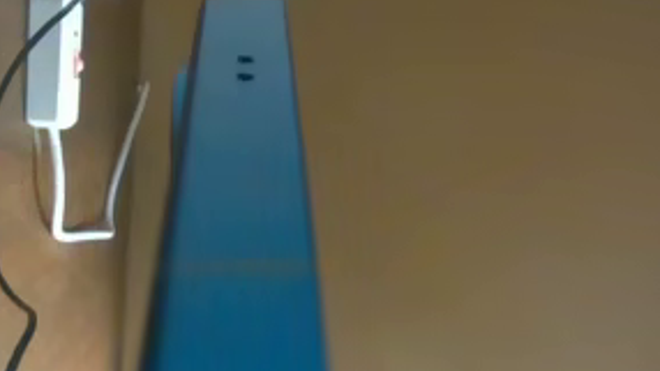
<question>Looking at this photo, what's the depth of point (21,173)? [mm] No need to be exact. Write numbers in words.</question>
<answer>five hundred thirty-nine millimetres</answer>
<question>What's the distance to point (130,351) from the camera position? [mm] No need to be exact. Write numbers in words.</question>
<answer>nine hundred seventy-seven millimetres</answer>
<question>Point (508,10) — depth? [mm] No need to be exact. Write numbers in words.</question>
<answer>nine hundred thirty-seven millimetres</answer>
<question>What's the straight distance from point (559,8) over to point (375,81)? [mm] No need to be exact. Write numbers in words.</question>
<answer>two hundred twenty-eight millimetres</answer>
<question>From point (21,173), how far is point (508,10)? [mm] No need to be exact. Write numbers in words.</question>
<answer>six hundred twenty-one millimetres</answer>
<question>What's the depth of point (559,8) in this frame? [mm] No need to be exact. Write numbers in words.</question>
<answer>nine hundred thirty-eight millimetres</answer>
<question>Tell me the distance from the viewpoint to point (375,81). [mm] No need to be exact. Write numbers in words.</question>
<answer>nine hundred forty-one millimetres</answer>
